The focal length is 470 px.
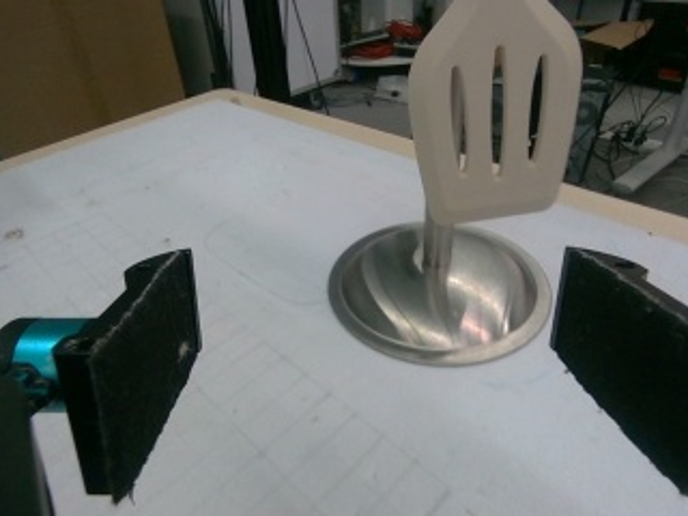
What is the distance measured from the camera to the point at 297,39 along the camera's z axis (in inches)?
90.81

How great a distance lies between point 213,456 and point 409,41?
291.9 cm

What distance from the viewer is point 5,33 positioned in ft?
4.894

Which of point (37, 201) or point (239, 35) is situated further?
point (239, 35)

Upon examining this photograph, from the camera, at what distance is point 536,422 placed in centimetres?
23.5

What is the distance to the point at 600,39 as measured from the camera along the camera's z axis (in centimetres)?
219.2

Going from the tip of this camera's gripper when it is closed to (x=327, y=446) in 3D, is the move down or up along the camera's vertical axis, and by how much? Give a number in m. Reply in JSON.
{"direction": "down", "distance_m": 0.087}

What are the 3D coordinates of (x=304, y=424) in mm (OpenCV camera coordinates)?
(-21, 86, 241)

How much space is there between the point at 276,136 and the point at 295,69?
1997mm

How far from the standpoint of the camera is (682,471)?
68mm

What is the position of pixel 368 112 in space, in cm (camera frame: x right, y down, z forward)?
(12.6, -76.0, 245.3)

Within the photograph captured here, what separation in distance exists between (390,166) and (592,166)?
5.211ft

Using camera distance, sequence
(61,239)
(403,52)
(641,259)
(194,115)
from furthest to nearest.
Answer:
(403,52) → (194,115) → (61,239) → (641,259)

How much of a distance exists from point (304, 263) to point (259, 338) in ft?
0.262

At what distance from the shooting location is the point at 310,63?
7.902 ft

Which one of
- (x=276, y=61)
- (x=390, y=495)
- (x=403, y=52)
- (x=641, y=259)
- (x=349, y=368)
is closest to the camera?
(x=390, y=495)

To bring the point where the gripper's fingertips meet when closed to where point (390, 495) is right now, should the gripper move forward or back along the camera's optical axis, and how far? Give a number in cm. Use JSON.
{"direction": "forward", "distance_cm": 9.7}

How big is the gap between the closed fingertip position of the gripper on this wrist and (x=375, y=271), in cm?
21.7

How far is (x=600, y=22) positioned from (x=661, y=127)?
0.796 meters

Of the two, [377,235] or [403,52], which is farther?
[403,52]

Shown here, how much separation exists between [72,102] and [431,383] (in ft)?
6.273

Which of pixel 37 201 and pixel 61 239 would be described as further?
pixel 37 201

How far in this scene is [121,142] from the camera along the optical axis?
585mm

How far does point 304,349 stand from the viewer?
0.283 m

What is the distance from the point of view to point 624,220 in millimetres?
372

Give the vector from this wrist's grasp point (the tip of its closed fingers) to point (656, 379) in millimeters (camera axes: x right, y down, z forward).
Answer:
(43, 12, -40)

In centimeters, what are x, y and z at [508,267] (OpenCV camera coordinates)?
(11.0, 0.7, 31.9)
